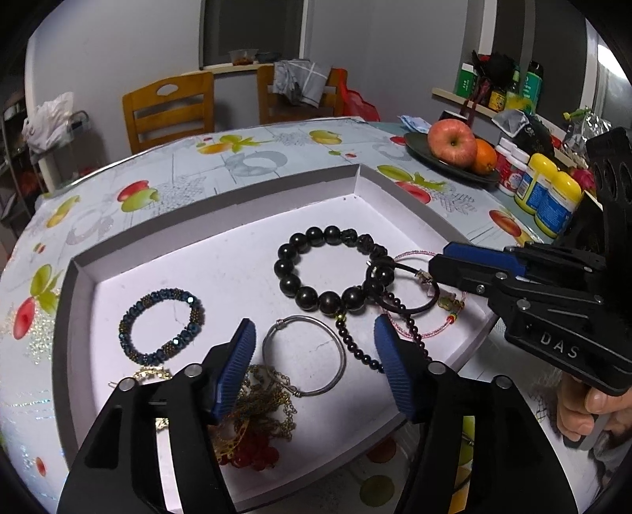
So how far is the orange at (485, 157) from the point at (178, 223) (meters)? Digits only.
0.464

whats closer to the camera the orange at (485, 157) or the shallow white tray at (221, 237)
shallow white tray

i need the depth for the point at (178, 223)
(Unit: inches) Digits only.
6.7

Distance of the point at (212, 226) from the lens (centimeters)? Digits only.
19.0

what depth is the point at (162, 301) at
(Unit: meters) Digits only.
0.148

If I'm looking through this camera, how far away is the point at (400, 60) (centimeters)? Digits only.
82.4

